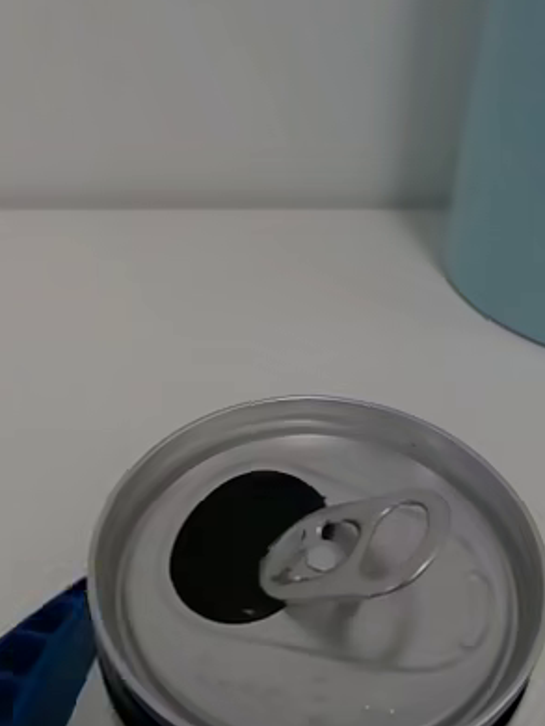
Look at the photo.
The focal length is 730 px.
> Hey, which is nearer the camera, the can near (313, 680) or the surface at (523, 464)? Reply in plain English.
The closer one is the can near (313, 680).
> What distance is the surface at (428, 591) from the camera at? (in meters) Reply in plain English.
Somewhere near 0.084m.
> Which has the larger distance to the camera, the surface at (540, 17) or the surface at (482, 605)? Reply in plain English.
I think the surface at (540, 17).
> What depth would a depth sensor at the camera report for the surface at (436, 229)? (in meters) Reply in plain English.
About 0.380m.
> The surface at (97, 375) is less than 0.6m from camera, true? (yes/no)
yes
> Estimate depth: the surface at (482, 67). (in meters) Reply in plain English.
Looks like 0.286m.
